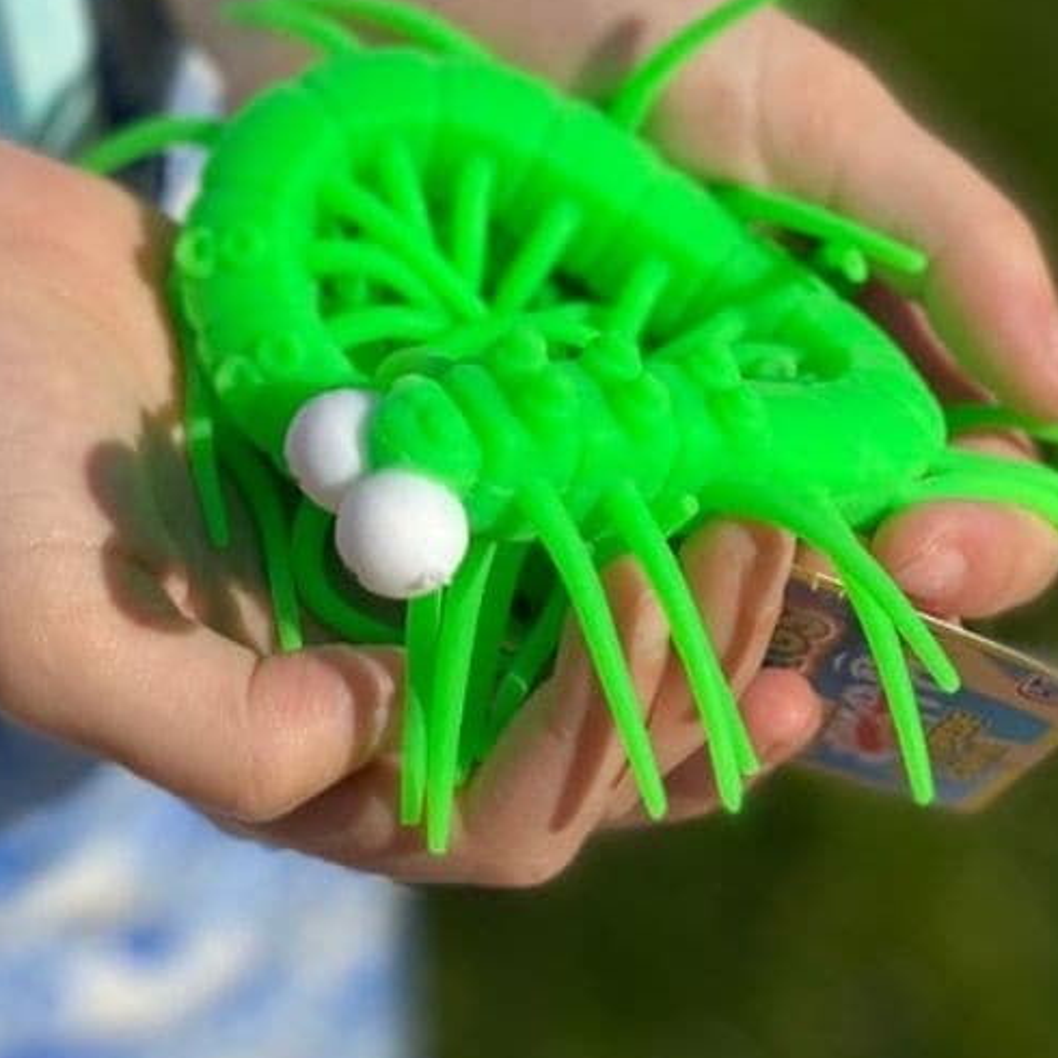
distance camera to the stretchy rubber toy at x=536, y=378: 46.6 cm.
